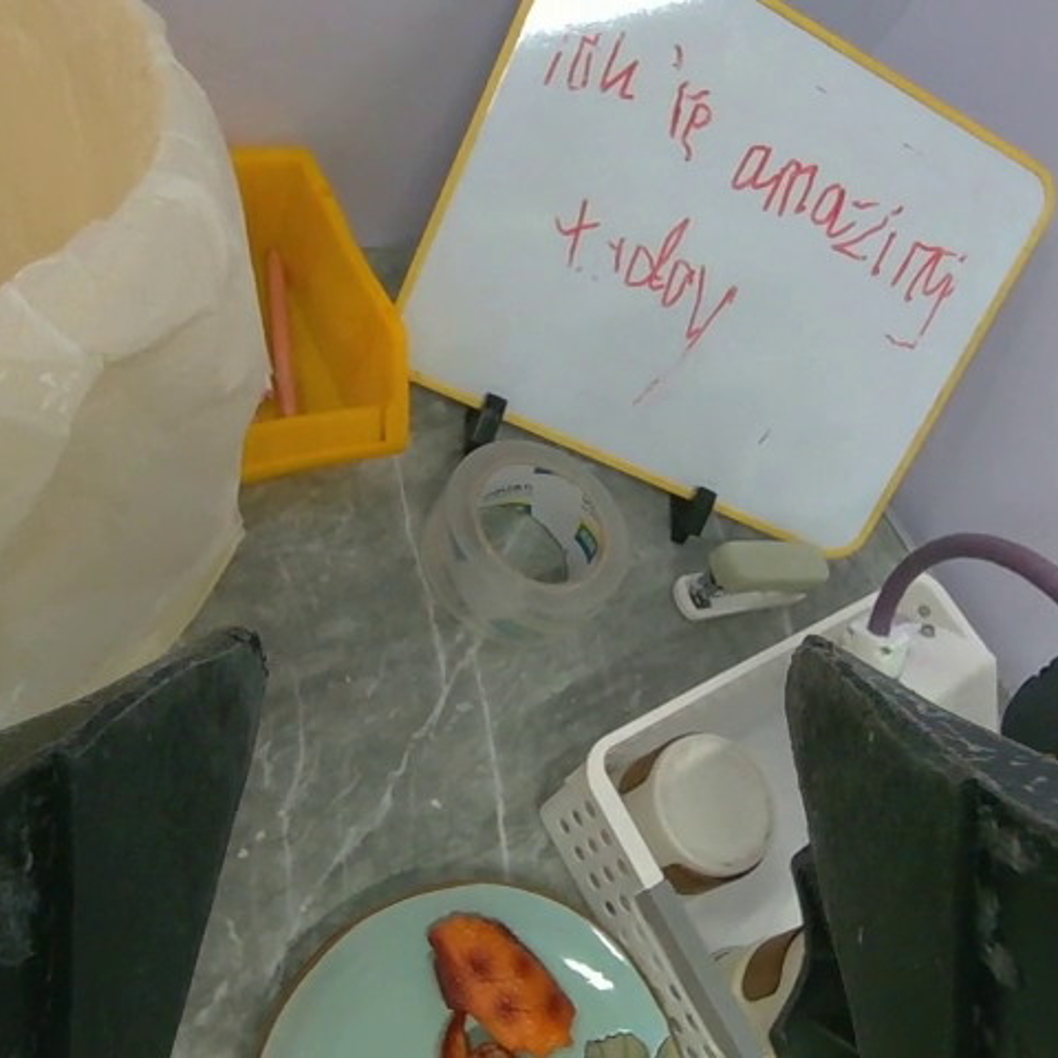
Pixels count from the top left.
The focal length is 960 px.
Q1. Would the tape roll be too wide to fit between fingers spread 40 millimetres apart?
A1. Yes

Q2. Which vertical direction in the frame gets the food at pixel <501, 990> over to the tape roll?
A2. Up

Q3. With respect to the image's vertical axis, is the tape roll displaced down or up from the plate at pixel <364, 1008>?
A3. Up

